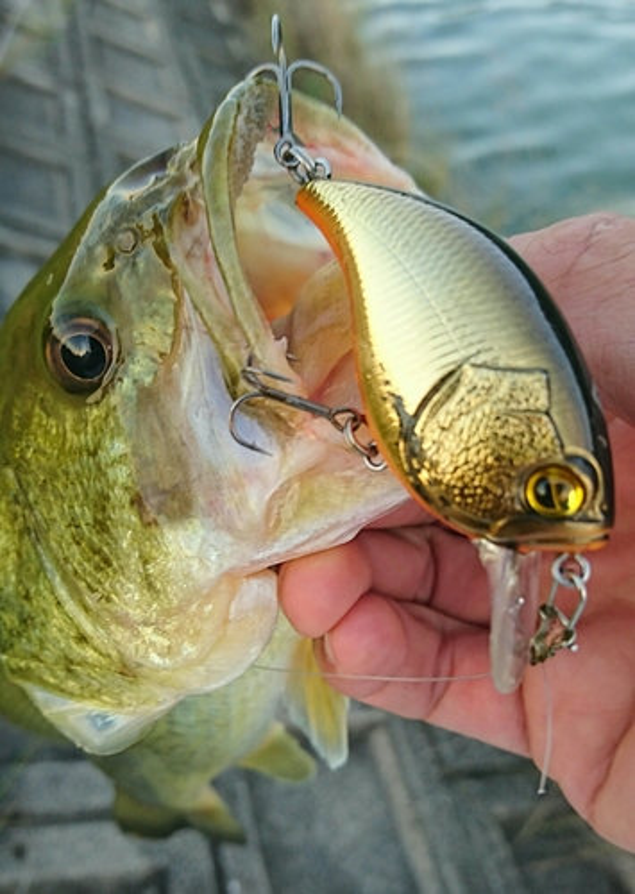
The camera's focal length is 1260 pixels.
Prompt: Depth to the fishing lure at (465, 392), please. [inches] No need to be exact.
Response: It's 6 in away.

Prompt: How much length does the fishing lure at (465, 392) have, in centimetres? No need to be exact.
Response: close to 9 cm

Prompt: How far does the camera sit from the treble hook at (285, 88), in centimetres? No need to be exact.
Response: 19 cm or so.

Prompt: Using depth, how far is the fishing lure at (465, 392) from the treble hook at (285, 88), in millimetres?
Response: 61 mm or so.

